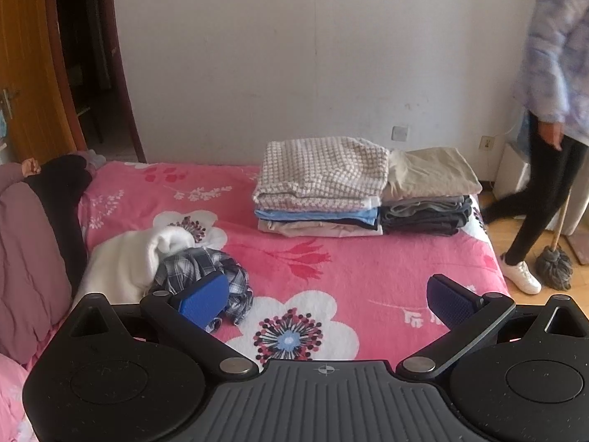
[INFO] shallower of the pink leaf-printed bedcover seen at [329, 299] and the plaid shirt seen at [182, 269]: plaid shirt
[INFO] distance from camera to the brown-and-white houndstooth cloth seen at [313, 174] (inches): 25
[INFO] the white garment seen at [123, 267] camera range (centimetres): 50
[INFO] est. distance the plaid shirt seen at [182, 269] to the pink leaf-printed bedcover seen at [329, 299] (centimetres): 27
